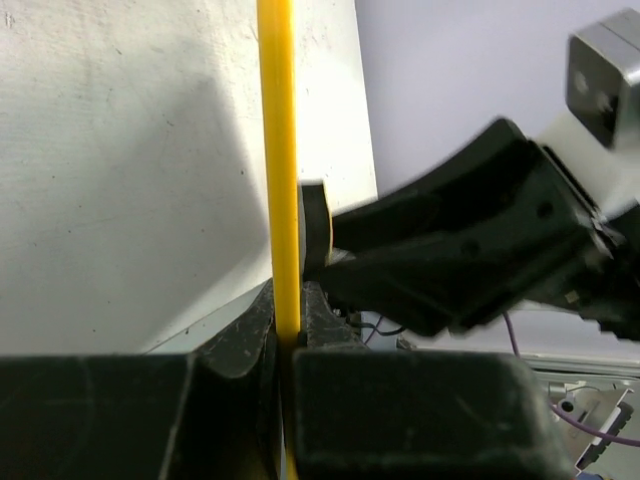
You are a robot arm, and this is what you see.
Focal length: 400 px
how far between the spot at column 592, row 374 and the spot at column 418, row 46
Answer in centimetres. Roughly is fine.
approx. 72 cm
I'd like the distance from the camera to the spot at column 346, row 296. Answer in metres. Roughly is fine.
approx. 0.20 m
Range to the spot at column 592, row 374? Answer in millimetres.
approx. 774 mm
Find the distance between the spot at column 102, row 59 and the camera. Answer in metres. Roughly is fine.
approx. 0.25 m
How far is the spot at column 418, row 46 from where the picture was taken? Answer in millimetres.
approx. 761 mm
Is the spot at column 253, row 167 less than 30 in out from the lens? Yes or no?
yes
